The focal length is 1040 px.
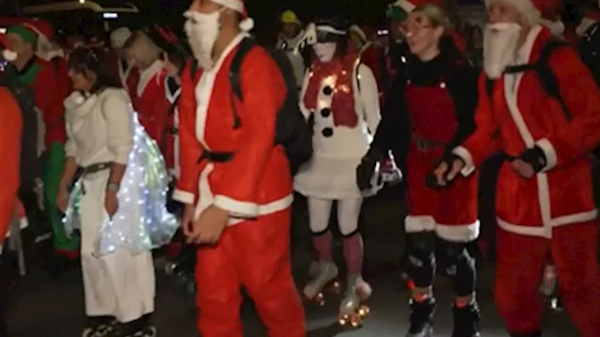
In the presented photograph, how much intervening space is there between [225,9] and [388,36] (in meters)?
7.16

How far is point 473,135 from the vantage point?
17.2 ft

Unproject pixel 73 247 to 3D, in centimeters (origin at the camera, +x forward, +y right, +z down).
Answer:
(815, -177, 62)

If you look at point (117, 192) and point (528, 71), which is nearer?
point (528, 71)

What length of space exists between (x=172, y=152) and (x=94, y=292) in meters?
1.52

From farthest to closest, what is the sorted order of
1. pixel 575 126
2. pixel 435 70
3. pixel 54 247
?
pixel 54 247 → pixel 435 70 → pixel 575 126

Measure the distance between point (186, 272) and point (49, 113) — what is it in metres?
1.64

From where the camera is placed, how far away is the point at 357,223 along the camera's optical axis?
275 inches

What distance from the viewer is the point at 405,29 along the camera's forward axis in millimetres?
5741

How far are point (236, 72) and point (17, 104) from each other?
1014mm

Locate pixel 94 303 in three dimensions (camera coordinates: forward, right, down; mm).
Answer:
(6558, -1290, 846)

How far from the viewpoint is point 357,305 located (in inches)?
270

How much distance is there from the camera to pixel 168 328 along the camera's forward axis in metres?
6.93

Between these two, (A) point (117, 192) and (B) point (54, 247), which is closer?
(A) point (117, 192)

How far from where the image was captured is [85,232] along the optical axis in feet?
20.7

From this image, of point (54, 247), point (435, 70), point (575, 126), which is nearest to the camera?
point (575, 126)

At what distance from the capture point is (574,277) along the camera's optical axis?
15.8 feet

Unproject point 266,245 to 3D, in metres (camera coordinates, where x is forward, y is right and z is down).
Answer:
(4.90, -0.16, 0.36)

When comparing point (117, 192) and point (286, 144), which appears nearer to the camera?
point (286, 144)

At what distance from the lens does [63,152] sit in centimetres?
793

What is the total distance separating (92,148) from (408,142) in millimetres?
1907

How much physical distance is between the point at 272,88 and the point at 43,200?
4629mm

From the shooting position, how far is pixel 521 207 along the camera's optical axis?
4.91m
